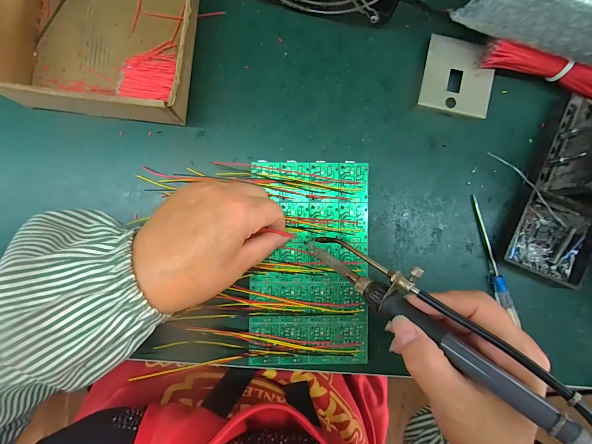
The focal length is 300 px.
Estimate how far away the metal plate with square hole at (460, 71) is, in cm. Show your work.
Edges: (463, 40), (449, 114)
Actual span: about 6.8 cm
Span in pixels = sqrt((463 - 449)^2 + (114 - 40)^2) = 75 px
Distance = focal length * actual span / span in pixels = 300 * 6.8 / 75 = 27.2 cm
